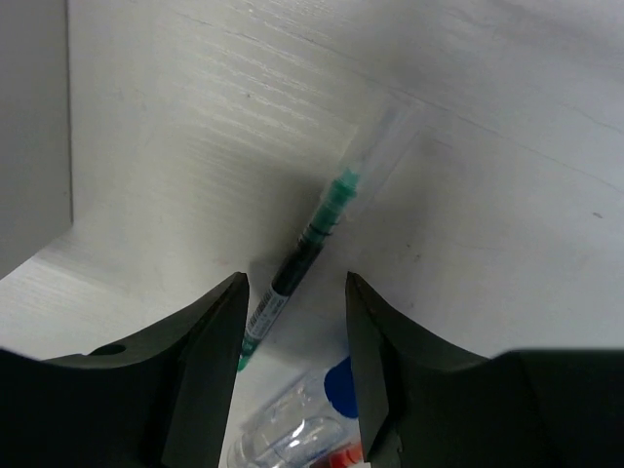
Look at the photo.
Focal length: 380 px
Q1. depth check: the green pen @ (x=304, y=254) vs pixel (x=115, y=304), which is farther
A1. pixel (x=115, y=304)

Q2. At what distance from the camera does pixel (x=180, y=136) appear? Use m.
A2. 0.130

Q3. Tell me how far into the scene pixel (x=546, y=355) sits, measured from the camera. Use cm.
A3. 3.3

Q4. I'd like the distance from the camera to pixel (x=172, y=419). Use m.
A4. 0.068

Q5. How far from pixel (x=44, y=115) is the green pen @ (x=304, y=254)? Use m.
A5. 0.096

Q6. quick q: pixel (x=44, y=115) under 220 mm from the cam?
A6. yes

